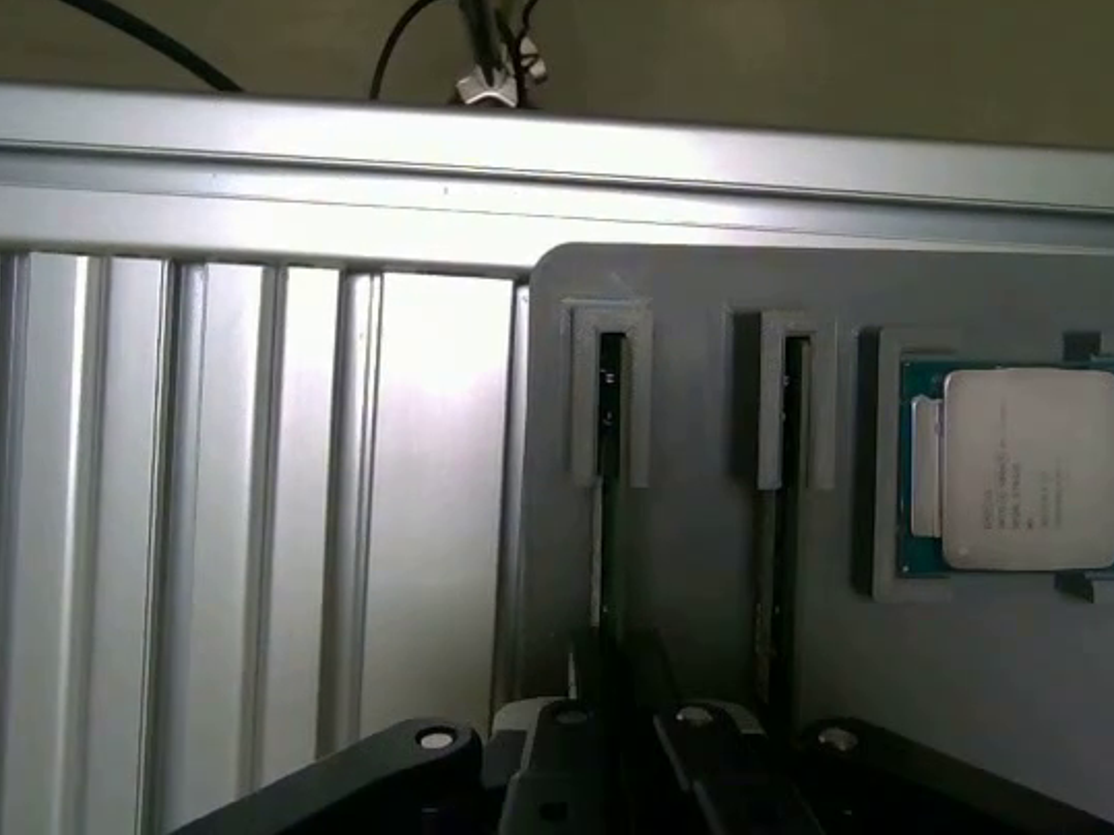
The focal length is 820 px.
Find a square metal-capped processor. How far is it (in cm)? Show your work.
Position in the image: (1030, 472)
Opposite edges: (1031, 368), (1031, 569)
Apparent span = 569 - 368 = 201 px
Physical span ≈ 4.2 cm
Distance from the camera = focal length × physical span / apparent span = 820 × 4.2 / 201 = 17.1 cm
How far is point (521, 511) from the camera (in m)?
0.186
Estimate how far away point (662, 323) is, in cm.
17.9
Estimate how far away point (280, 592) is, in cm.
18.8
